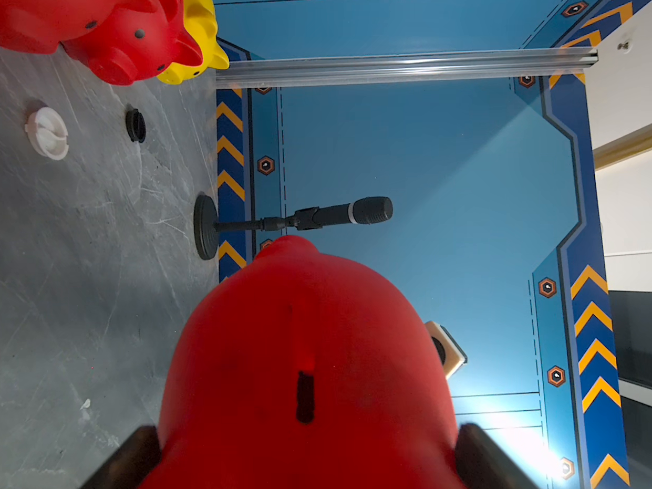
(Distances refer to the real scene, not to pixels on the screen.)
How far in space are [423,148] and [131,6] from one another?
78.3 centimetres

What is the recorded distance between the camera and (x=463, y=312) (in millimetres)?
867

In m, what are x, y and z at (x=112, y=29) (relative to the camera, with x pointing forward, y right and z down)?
(0.243, -0.152, -0.142)

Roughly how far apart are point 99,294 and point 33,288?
8.1 cm

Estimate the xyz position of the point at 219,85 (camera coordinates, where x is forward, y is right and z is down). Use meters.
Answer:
(0.868, -0.268, -0.370)

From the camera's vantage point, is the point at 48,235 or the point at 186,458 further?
the point at 48,235

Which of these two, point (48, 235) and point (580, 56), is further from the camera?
point (580, 56)

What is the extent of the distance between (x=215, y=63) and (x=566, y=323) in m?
0.930

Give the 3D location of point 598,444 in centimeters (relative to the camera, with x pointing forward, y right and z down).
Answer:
(85.8, 63.7, 44.1)

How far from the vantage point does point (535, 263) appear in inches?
34.98

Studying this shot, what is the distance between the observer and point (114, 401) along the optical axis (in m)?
0.343

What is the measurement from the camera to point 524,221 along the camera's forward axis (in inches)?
35.30

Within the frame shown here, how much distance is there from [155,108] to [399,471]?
1.697 ft

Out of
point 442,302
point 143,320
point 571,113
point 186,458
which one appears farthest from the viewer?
point 571,113

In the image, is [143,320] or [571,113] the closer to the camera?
[143,320]

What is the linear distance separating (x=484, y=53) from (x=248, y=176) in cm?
65.3

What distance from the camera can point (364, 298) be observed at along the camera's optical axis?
0.337ft

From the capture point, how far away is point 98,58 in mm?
253

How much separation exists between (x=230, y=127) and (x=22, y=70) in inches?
26.21

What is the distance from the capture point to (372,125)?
2.953ft

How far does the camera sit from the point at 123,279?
0.369 meters

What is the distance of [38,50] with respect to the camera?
0.613 feet

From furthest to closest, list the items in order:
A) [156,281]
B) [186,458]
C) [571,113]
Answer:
[571,113], [156,281], [186,458]
